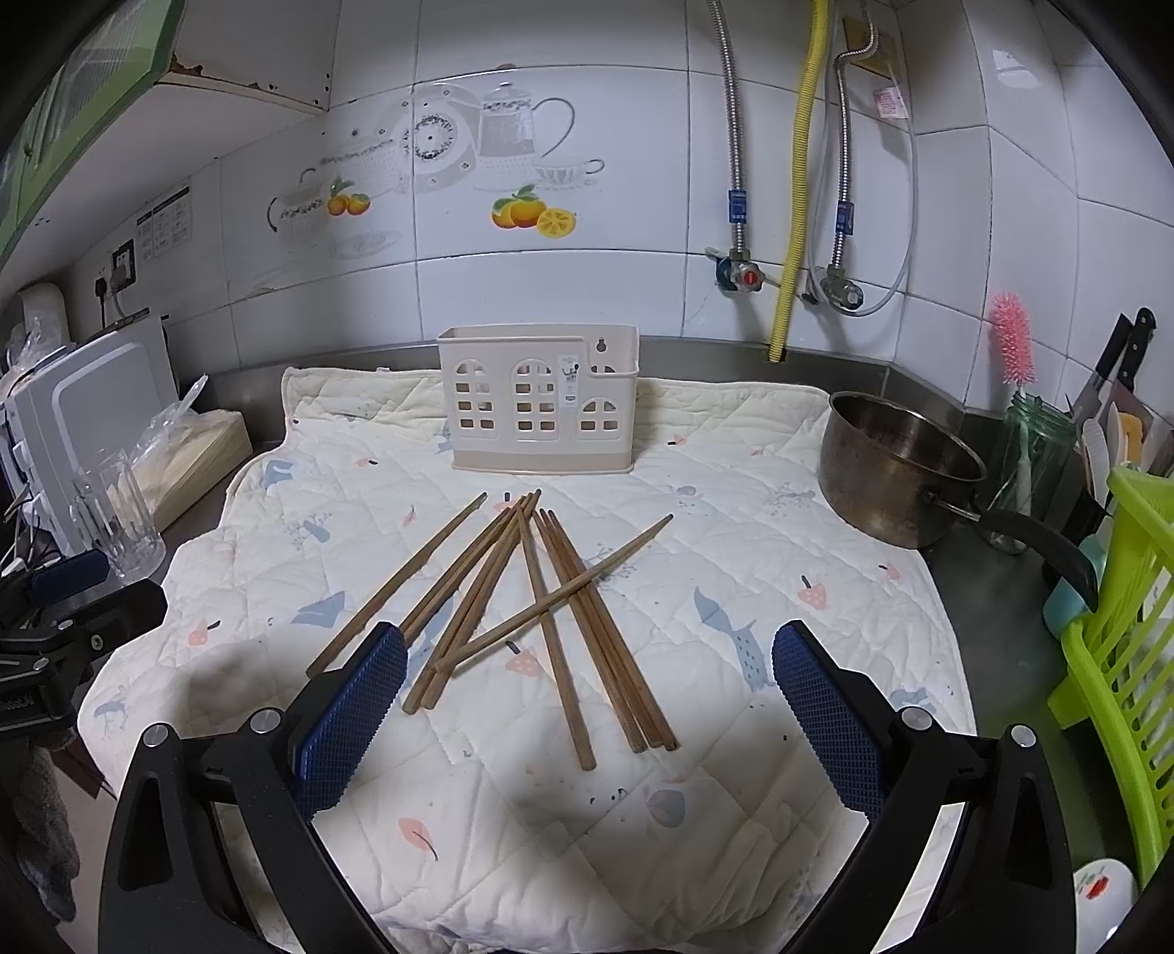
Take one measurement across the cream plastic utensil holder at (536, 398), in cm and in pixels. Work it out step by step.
Actual size ≈ 18.9 cm
Opposite edges: (445, 399), (635, 399)
Size in the image = 635 - 445 = 190 px
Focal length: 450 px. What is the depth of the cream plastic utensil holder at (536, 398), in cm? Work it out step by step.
Depth = focal length * actual size / size in the image = 450 * 18.9 / 190 = 44.8 cm
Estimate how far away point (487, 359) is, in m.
0.40
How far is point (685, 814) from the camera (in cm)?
17.9
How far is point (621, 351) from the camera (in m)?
0.45
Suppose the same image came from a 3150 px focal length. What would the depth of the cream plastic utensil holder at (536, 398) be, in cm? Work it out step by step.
Depth = focal length * actual size / size in the image = 3150 * 18.9 / 190 = 313.3 cm
